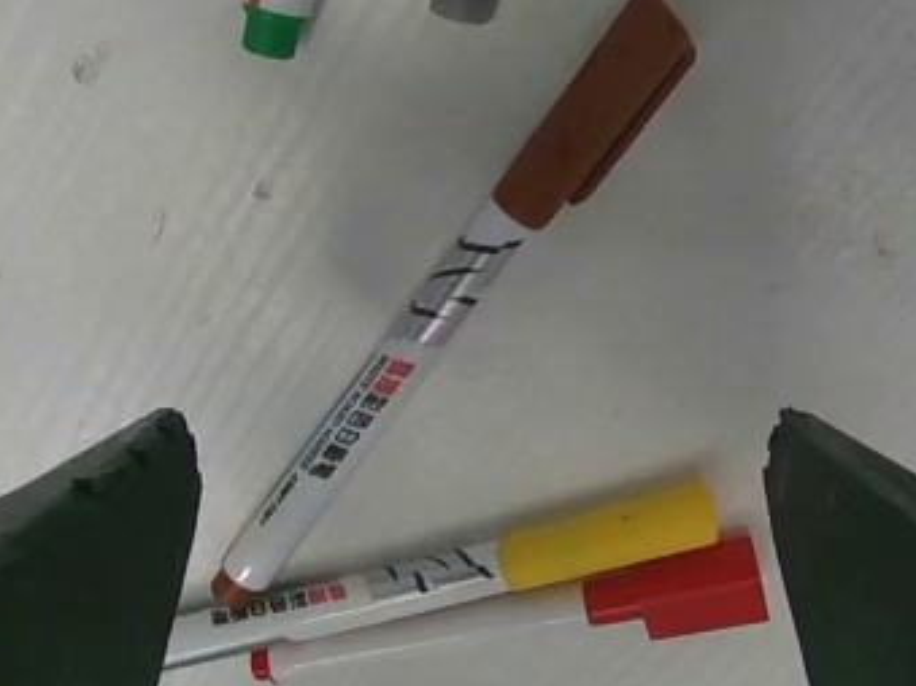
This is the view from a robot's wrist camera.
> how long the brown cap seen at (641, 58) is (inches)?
1.6 inches
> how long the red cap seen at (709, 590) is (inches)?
1.3 inches
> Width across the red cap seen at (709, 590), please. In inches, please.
0.6 inches
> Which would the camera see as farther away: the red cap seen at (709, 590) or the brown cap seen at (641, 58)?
The red cap
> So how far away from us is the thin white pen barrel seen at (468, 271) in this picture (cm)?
18.3 centimetres
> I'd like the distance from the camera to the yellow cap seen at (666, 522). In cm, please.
19.5 centimetres
